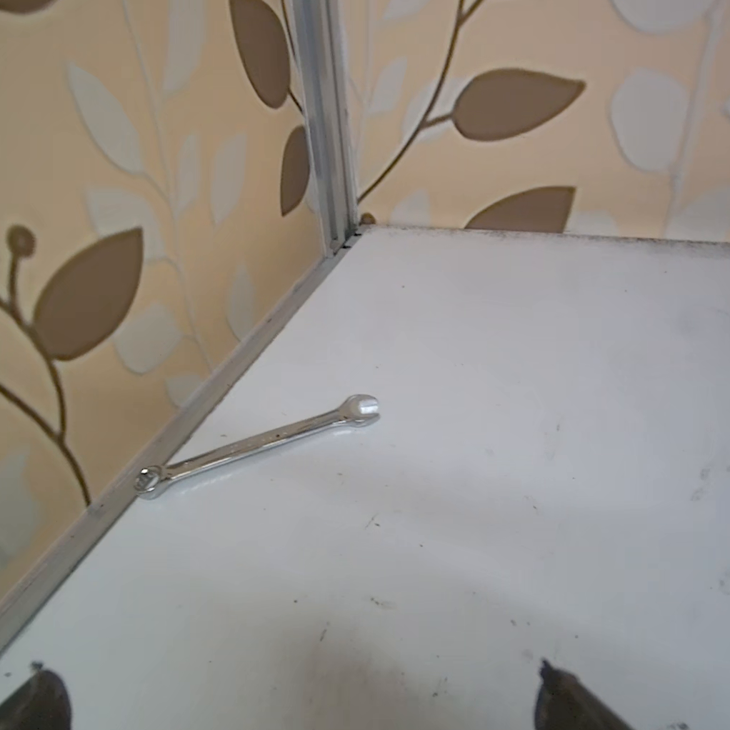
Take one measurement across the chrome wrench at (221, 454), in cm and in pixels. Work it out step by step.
Real span ≈ 16.9 cm
Opposite edges: (135, 483), (378, 404)
Span in pixels = √((378 − 135)² + (483 − 404)²) = 256 px
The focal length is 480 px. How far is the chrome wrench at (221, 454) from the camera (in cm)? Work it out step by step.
Distance = focal length × real span / span in pixels = 480 × 16.9 / 256 = 31.7 cm
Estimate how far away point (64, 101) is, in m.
0.27
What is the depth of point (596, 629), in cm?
20.7
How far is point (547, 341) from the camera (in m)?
0.35
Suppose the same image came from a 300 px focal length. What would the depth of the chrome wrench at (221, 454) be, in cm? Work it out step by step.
Distance = focal length × real span / span in pixels = 300 × 16.9 / 256 = 19.8 cm
